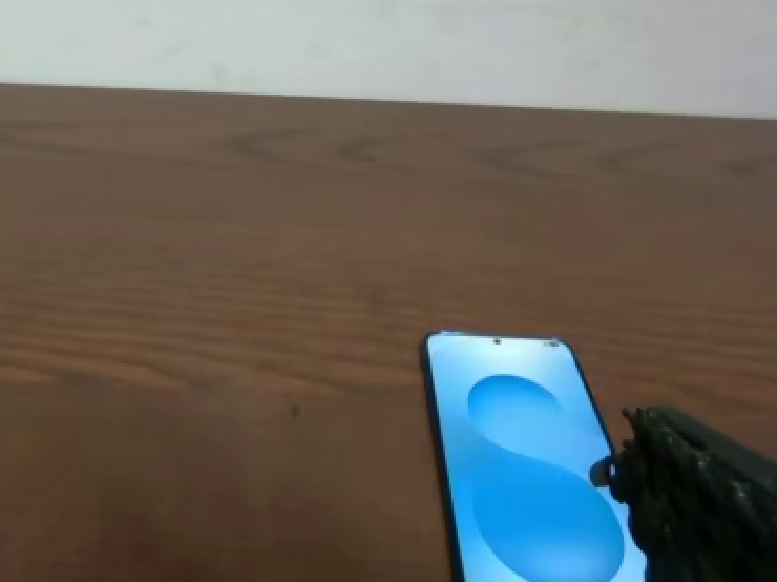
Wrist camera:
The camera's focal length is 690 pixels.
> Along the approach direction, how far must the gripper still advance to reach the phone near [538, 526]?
107 millimeters.
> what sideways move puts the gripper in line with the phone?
95 millimeters to the right.
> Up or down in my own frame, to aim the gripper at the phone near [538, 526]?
Down.
